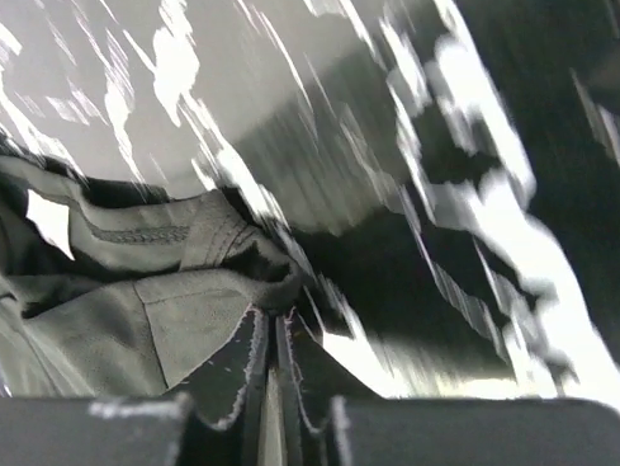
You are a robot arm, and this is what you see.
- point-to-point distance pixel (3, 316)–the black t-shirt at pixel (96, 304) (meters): 0.087
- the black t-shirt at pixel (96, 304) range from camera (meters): 0.187
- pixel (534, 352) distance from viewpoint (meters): 0.114
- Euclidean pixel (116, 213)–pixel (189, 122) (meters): 0.050
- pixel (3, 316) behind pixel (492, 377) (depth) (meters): 0.113
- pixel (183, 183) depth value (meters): 0.156
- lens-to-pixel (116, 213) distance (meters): 0.171
